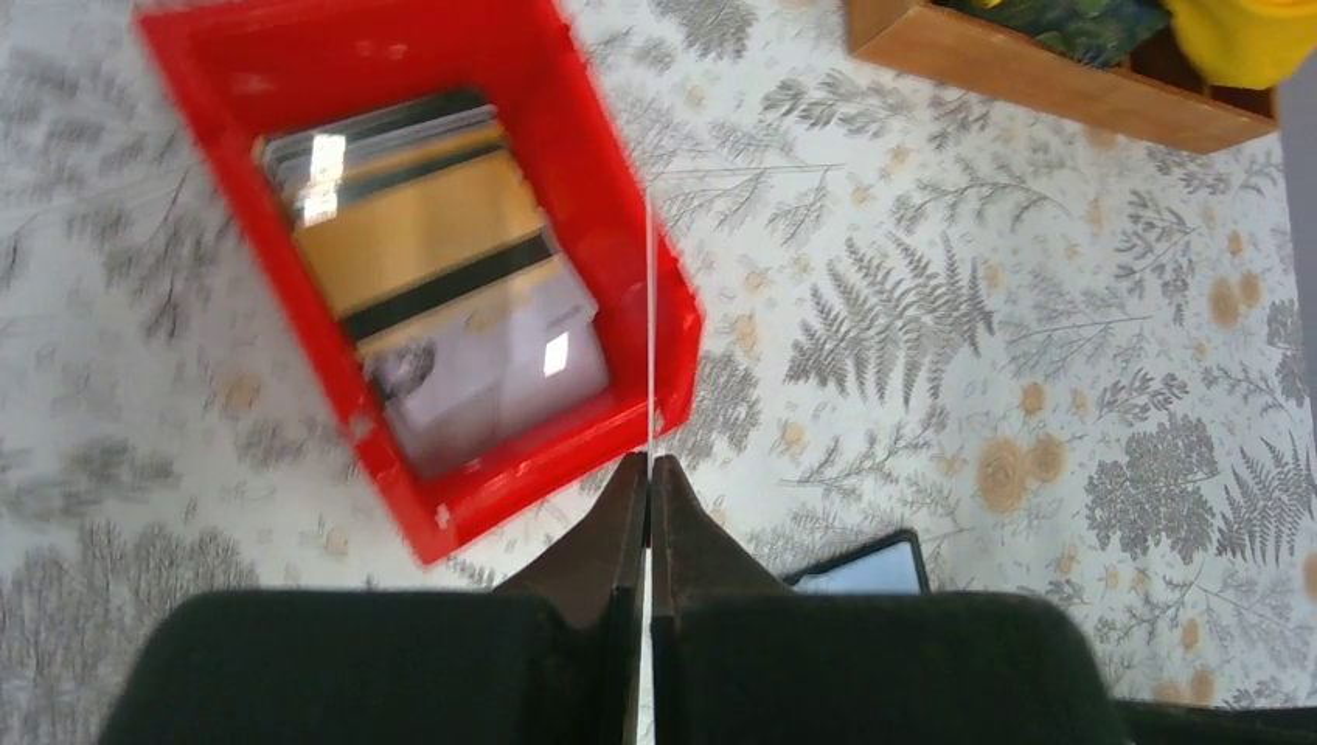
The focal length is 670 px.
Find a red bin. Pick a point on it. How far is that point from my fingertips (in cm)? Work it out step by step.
Where the fingertips would meet: pixel (651, 464), depth ≈ 14.9 cm
Red bin: pixel (277, 65), depth ≈ 20.5 cm
Forward = object depth - fingertip depth = 20.5 - 14.9 = 5.6 cm
Right of the fingertips ≈ -11.7 cm
Down from the fingertips ≈ -11.6 cm
Total distance = √(forward² + right² + down²) = √(5.6² + (-11.7)² + (-11.6)²) = 17.4 cm
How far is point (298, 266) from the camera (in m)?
0.18
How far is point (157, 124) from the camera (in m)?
0.24
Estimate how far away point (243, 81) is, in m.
0.20
